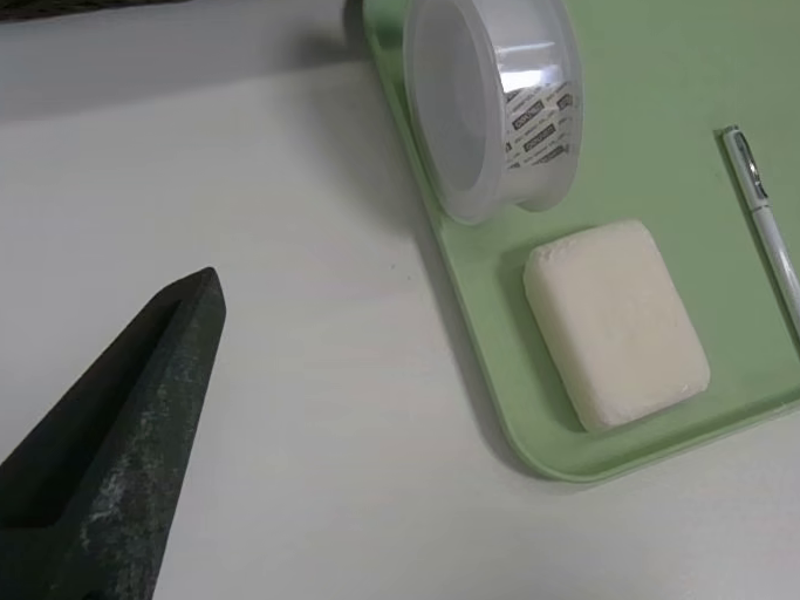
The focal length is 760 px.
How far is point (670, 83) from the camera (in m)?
0.40
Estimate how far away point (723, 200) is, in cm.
38.9
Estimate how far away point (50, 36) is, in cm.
34.0
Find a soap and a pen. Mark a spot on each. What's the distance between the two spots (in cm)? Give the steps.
Soap: pixel (602, 295), depth ≈ 32.7 cm
Pen: pixel (743, 163), depth ≈ 39.1 cm
Offset in the image plane ≈ 11.1 cm
Depth offset = 39.1 − 32.7 = 6.4 cm
Total distance = √(offset in the image plane² + depth offset²) = √(11.1² + 6.4²) = 12.8 cm
